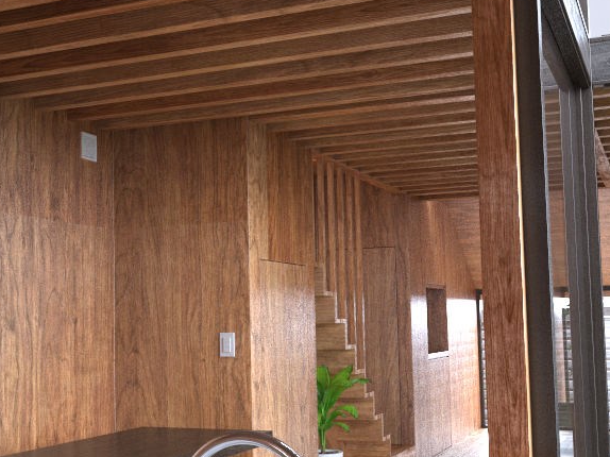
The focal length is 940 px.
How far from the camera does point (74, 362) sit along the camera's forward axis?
4.81 meters

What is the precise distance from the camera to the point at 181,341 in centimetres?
502

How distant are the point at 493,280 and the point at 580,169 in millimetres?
2116

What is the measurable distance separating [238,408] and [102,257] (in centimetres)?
111

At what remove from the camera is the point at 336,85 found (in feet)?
14.3

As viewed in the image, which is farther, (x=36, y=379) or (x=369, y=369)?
(x=369, y=369)

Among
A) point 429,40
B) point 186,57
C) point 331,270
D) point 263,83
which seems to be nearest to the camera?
point 429,40

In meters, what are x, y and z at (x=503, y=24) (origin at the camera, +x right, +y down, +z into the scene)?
(0.51, -0.52, 2.46)

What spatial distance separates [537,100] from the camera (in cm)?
247

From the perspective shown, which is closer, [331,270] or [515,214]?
[515,214]

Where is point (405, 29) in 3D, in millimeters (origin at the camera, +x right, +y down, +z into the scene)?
(385, -768, 3678)

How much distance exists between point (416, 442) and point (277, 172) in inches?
138

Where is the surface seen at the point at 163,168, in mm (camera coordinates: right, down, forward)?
(-782, -330, 5154)

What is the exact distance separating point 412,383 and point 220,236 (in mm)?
3494

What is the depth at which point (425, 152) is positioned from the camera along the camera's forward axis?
614 centimetres

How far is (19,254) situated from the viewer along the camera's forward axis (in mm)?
4434

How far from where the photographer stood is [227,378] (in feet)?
16.1

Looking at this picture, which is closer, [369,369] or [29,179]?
[29,179]

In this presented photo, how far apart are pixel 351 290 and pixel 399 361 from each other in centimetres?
213

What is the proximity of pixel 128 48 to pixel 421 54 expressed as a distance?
1.20 m

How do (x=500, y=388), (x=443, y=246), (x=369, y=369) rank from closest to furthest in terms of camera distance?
1. (x=500, y=388)
2. (x=369, y=369)
3. (x=443, y=246)

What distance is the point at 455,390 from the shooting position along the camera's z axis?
950 centimetres

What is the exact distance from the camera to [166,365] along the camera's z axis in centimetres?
504
